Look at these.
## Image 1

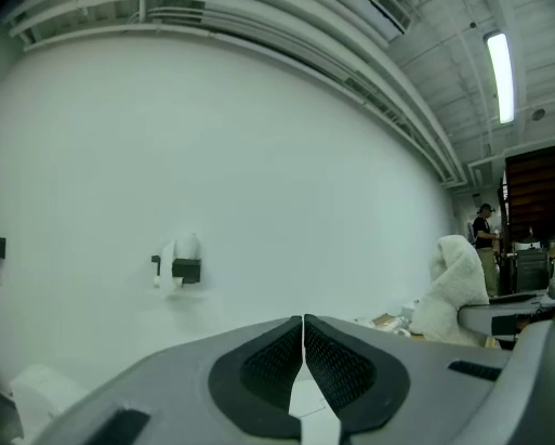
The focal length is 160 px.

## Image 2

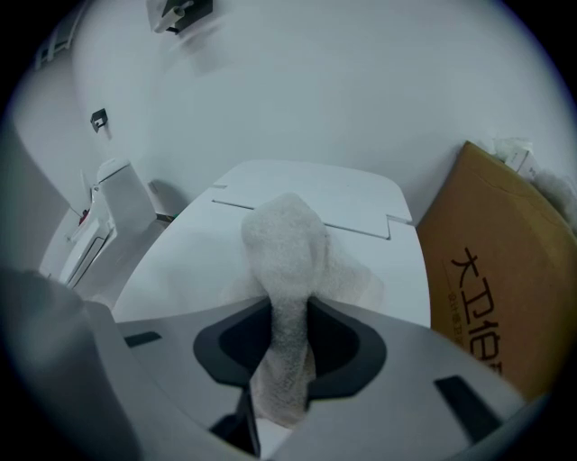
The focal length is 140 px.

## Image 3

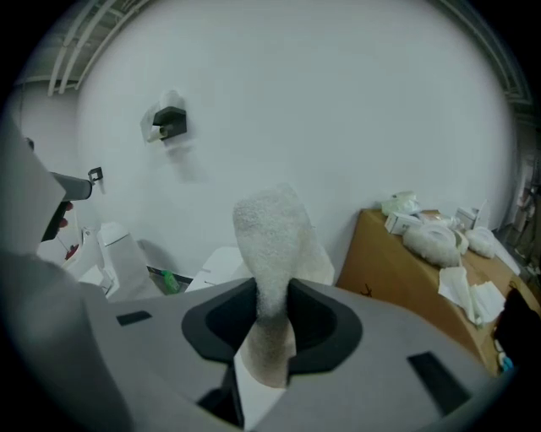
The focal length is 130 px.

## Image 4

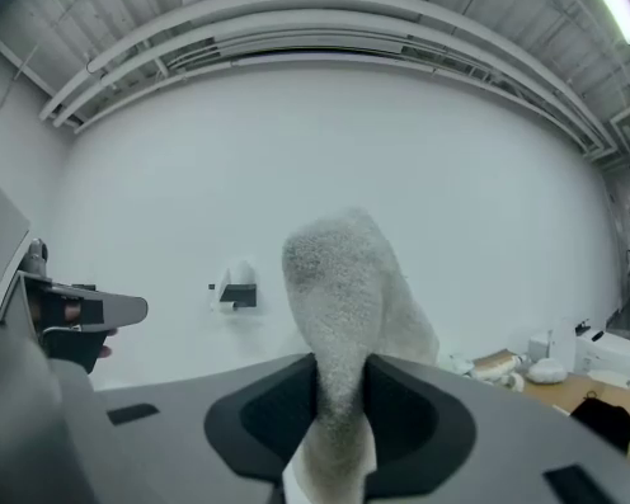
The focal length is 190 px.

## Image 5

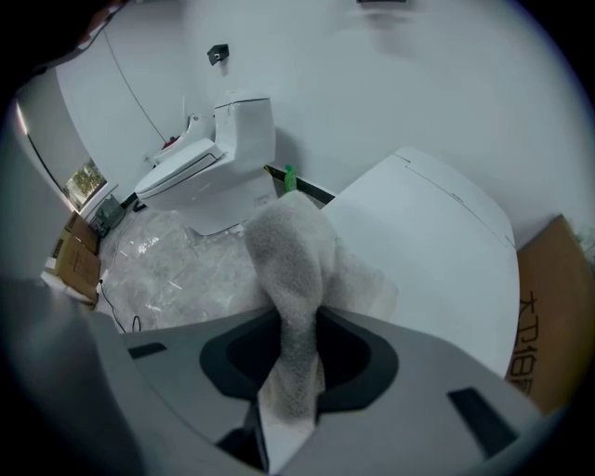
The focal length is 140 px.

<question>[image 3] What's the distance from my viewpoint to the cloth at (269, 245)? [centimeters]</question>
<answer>It's roughly 10.3 cm from the lens.</answer>
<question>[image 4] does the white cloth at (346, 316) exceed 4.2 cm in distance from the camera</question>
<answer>yes</answer>
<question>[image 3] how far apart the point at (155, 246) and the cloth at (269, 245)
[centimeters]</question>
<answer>approx 112.3 cm</answer>
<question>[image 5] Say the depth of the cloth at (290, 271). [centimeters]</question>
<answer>10.0 cm or so.</answer>
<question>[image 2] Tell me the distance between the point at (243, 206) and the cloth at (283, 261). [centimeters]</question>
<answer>14.7 cm or so.</answer>
